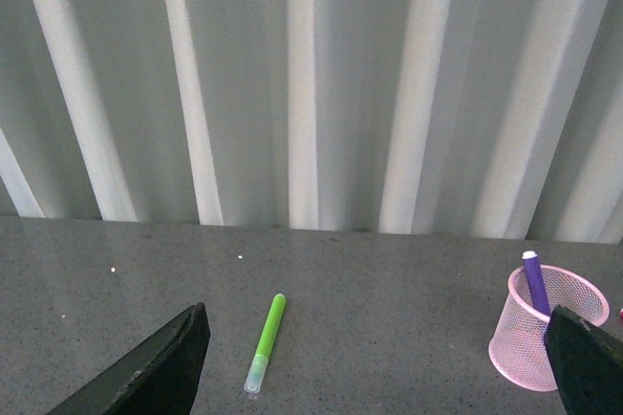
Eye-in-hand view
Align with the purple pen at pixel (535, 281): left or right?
right

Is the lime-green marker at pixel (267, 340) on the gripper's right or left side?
left

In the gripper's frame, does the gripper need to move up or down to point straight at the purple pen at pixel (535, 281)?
down

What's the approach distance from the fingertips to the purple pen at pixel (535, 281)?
~260 millimeters

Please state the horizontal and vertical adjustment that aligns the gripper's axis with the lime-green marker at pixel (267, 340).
left: 80 millimeters and down: 249 millimeters

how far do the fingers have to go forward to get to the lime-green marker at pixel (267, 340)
~250 millimeters

